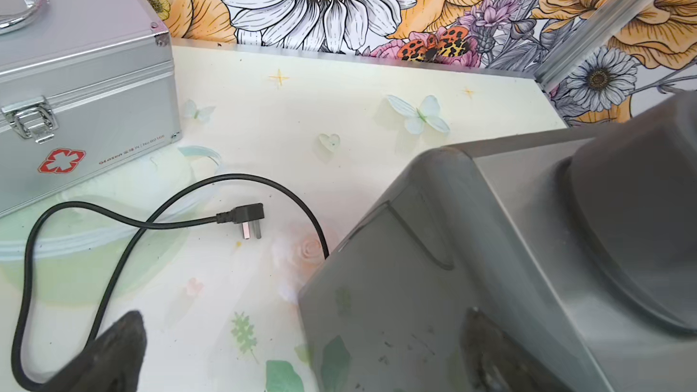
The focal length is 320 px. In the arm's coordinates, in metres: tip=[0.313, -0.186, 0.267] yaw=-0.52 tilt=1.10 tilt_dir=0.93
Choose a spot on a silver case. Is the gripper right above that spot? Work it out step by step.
Silver case: pixel (7, 94)
Spot straight below the gripper: (246, 373)
Offset right in the picture ≈ -0.207 m
Offset up in the picture ≈ 0.160 m
Picture right, in the arm's axes = (cos(yaw), sin(yaw)) = (cos(-0.52), sin(-0.52)) = (0.868, -0.497)
Picture up, in the arm's axes = (-sin(yaw), cos(yaw)) = (0.497, 0.868)
Move = offset right * picture right + offset up * picture up = -0.207 * (0.868, -0.497) + 0.160 * (0.497, 0.868) = (-0.100, 0.242) m
Goal = tip + move = (0.313, -0.186) + (-0.100, 0.242) = (0.213, 0.056) m
Length of the move = sqrt((-0.100)^2 + 0.242^2) = 0.262 m
Lined up (within 0.02 m)? 0.262 >= 0.02, so no
